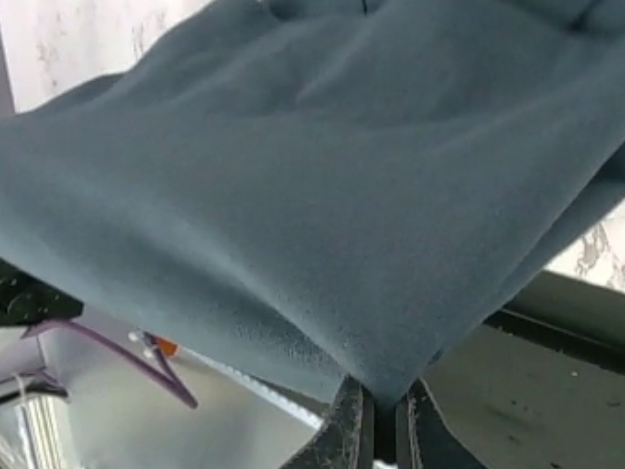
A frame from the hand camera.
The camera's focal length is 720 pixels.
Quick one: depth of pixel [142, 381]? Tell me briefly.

Roughly 72.0 cm from the viewpoint.

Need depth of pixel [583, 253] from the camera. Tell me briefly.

Looks like 30.8 cm.

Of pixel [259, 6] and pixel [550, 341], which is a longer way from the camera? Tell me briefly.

I think pixel [259, 6].

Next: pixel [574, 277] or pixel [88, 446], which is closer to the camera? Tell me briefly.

Pixel [574, 277] is closer to the camera.

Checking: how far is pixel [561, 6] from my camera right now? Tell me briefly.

27.8 cm or so.

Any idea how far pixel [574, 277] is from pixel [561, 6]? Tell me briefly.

11.7 cm or so.

